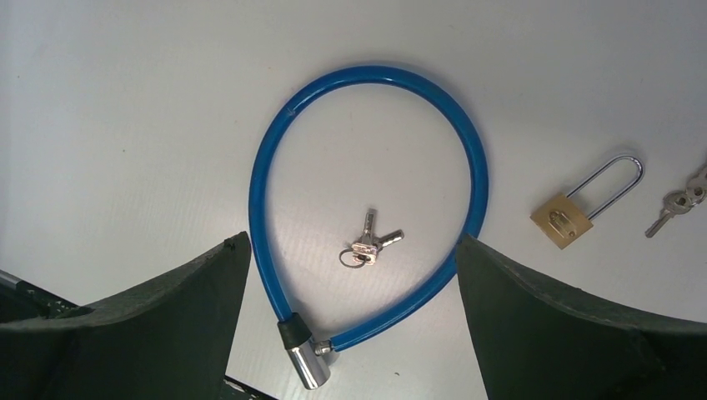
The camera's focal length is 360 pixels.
Do we move right or left to line up with the key at [676, 202]? Return JSON.
Answer:
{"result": "right"}
How far ahead along the tool axis is the key at [676, 202] from the TCP in cm? Return JSON.
Answer:
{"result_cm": 7}
